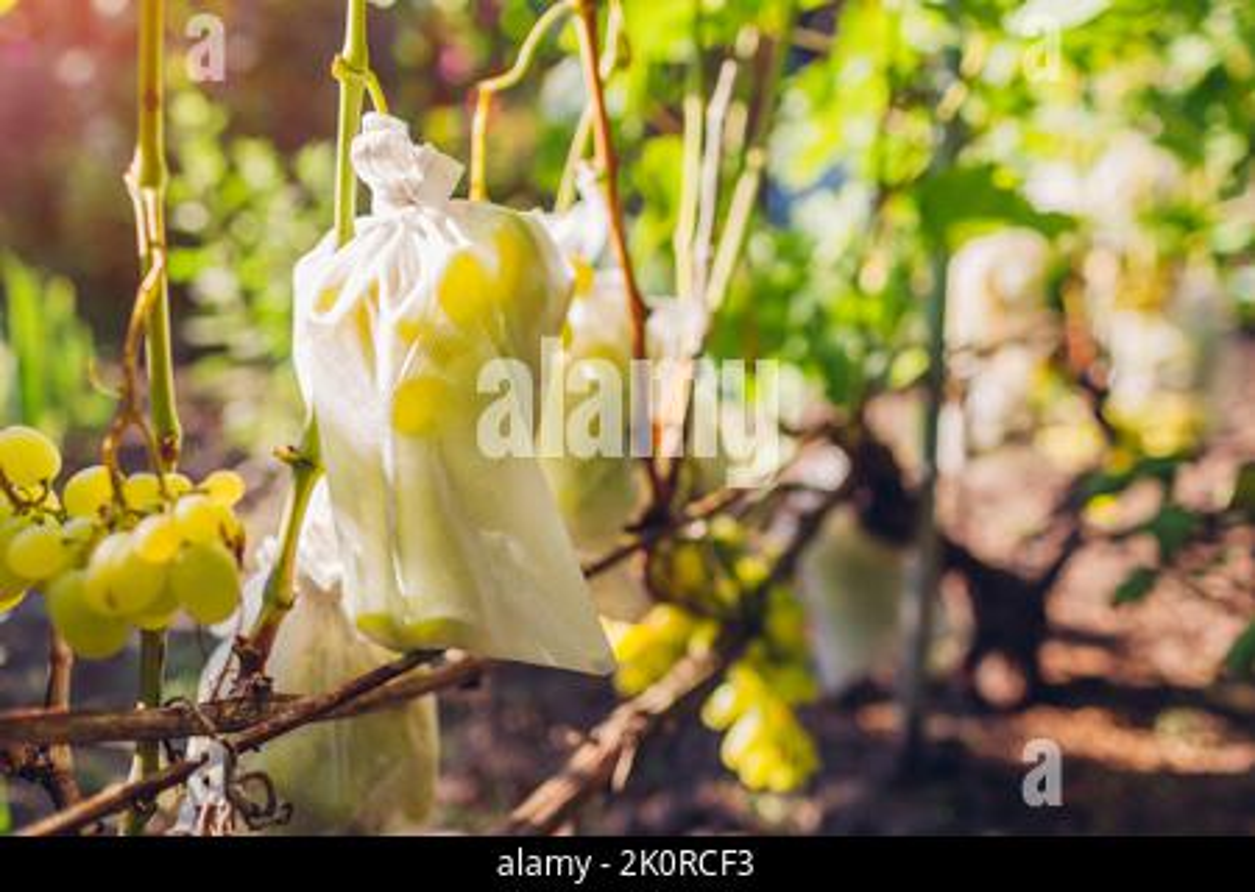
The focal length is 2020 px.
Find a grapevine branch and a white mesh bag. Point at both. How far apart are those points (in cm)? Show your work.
Grapevine branch: pixel (249, 742), depth ~ 93.0 cm
White mesh bag: pixel (436, 416), depth ~ 93.8 cm
Offset across the image ~ 17.3 cm
Depth offset = 93.8 - 93.0 = 0.8 cm
Distance = sqrt(offset across the image**2 + depth offset**2) = sqrt(17.3**2 + 0.8**2) = 17.3 cm
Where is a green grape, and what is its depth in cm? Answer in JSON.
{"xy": [82, 620], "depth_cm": 84.0}
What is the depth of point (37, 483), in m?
0.91
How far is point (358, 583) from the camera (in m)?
0.96
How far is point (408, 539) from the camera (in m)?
0.94
